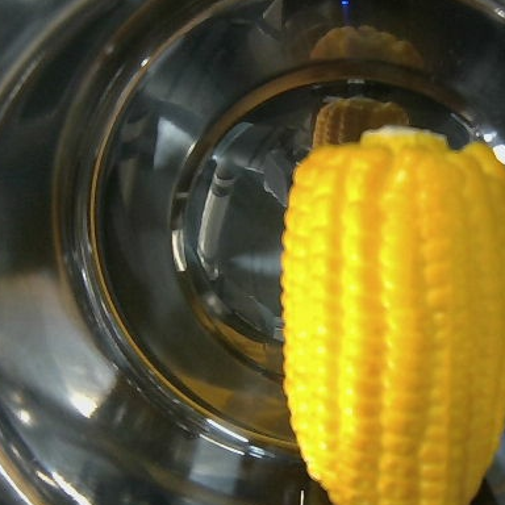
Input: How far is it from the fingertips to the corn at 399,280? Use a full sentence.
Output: The separation between the fingertips and the corn at 399,280 measures 3.1 inches.
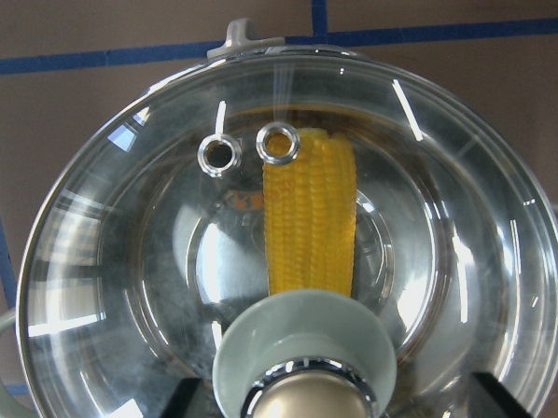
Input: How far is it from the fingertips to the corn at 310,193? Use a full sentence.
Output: The separation between the fingertips and the corn at 310,193 measures 3.7 inches.
